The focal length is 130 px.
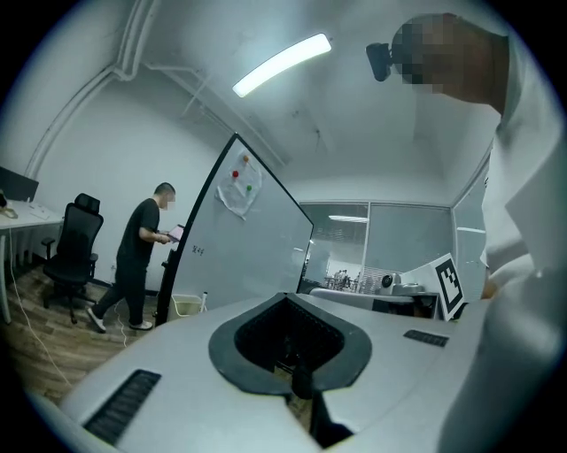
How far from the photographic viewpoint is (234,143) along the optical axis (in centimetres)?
54.4

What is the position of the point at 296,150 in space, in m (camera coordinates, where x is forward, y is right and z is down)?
(2.818, 0.296, -1.776)

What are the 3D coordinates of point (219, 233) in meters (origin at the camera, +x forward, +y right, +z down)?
(0.547, -0.278, 0.023)

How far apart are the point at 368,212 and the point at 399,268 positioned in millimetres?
894

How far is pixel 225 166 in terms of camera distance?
52.8 cm

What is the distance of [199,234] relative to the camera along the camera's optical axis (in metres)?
0.472

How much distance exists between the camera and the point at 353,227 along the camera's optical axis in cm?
186.8

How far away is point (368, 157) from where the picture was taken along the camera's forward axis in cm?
205.5

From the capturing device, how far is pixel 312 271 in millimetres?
1970

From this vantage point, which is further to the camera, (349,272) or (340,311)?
(349,272)

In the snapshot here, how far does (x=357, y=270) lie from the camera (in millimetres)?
1644

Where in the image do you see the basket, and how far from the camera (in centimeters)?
(186, 304), 38.5 centimeters

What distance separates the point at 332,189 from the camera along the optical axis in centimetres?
221.4

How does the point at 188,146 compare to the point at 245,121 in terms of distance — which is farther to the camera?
the point at 245,121

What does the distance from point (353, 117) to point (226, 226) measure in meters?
2.628

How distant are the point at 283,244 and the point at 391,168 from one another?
7.430 ft

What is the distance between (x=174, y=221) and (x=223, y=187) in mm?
1945

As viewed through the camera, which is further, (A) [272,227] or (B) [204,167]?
(B) [204,167]
